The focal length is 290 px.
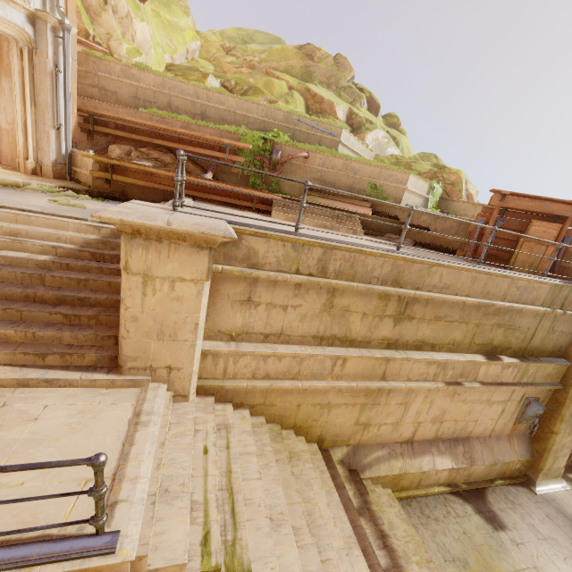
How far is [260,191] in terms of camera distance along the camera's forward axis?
9484 millimetres

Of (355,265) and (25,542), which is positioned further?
(355,265)

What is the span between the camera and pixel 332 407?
623 centimetres

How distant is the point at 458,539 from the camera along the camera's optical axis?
656 centimetres

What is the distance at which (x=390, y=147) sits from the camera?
20.4 meters

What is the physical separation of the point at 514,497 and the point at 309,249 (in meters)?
9.31

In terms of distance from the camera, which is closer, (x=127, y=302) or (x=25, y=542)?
(x=25, y=542)

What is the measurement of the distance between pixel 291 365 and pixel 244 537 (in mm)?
2677

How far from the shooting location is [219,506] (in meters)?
3.67

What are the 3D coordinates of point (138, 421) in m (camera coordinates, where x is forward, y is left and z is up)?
(3.71, 1.91, -1.76)

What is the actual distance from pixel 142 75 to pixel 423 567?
1693 cm

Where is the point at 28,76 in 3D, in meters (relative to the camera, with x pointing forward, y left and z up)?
(8.56, 7.72, 6.27)

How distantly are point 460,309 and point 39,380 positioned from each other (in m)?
7.80

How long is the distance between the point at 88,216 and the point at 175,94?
27.3 ft

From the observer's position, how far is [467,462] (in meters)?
7.73

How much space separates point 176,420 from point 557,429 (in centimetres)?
1031

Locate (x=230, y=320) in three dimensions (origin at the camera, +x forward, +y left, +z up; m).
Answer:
(5.12, 1.00, -0.62)

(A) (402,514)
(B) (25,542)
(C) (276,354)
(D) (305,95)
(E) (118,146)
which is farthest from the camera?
(D) (305,95)

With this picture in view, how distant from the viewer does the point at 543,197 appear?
7.90 metres

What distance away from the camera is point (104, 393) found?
4074 mm

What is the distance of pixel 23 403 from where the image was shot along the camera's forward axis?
144 inches

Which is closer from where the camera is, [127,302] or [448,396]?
[127,302]

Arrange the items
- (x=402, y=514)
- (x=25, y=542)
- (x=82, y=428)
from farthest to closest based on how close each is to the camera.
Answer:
(x=402, y=514) > (x=82, y=428) > (x=25, y=542)
